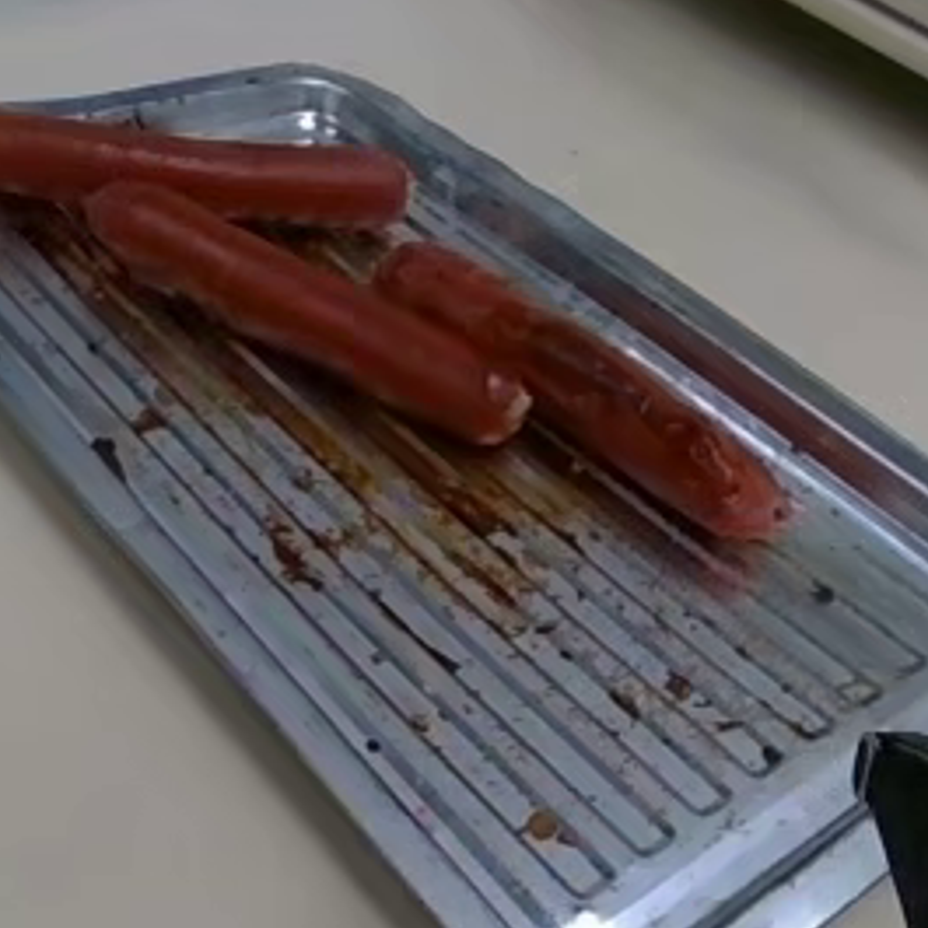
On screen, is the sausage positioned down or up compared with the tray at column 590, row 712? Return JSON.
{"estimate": "up"}
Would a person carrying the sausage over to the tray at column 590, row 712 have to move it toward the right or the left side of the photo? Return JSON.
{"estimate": "right"}
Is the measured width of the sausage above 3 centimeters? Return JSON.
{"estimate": false}
